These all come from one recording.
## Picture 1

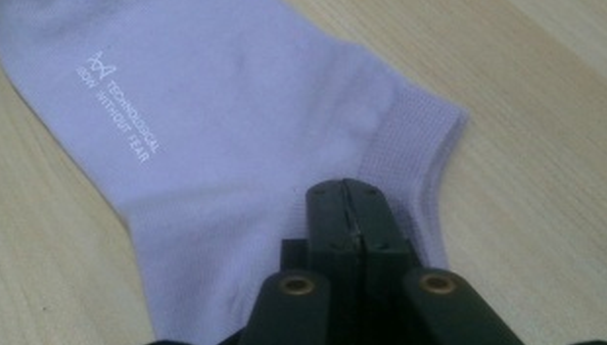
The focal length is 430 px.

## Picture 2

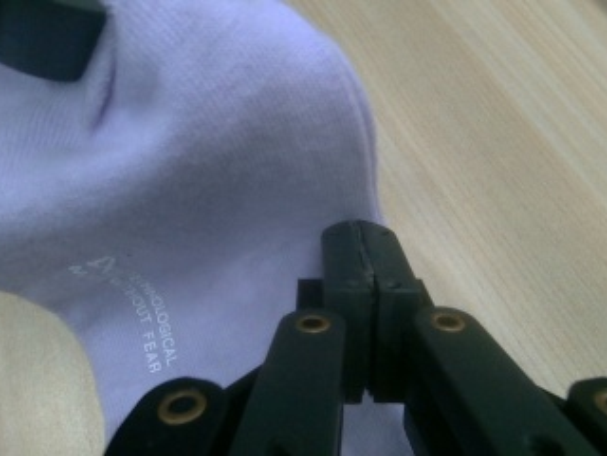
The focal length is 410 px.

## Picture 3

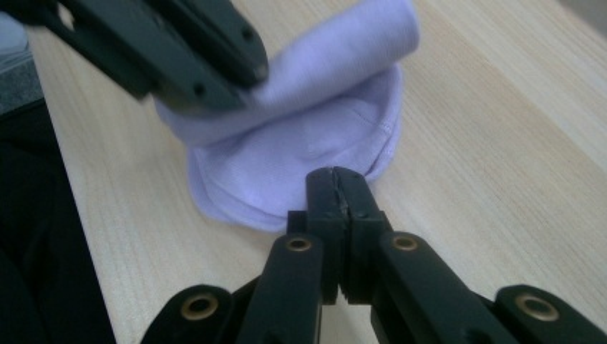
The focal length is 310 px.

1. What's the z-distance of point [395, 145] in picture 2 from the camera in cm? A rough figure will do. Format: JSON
{"answer_cm": 13}
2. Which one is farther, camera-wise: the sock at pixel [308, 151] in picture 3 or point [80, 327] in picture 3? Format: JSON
{"answer": "point [80, 327] in picture 3"}
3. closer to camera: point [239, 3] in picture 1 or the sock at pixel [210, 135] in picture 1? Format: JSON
{"answer": "sock at pixel [210, 135] in picture 1"}
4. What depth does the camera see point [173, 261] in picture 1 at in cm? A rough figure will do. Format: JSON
{"answer_cm": 10}
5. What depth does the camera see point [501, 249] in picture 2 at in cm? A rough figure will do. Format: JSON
{"answer_cm": 12}
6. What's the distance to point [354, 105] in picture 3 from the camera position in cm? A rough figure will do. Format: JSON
{"answer_cm": 12}
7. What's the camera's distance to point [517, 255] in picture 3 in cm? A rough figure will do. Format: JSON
{"answer_cm": 11}
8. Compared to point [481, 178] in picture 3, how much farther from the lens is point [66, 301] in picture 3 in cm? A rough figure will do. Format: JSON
{"answer_cm": 7}
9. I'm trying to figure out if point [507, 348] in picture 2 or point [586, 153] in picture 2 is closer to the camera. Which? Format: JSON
{"answer": "point [507, 348] in picture 2"}
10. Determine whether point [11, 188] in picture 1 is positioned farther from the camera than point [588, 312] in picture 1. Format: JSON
{"answer": true}
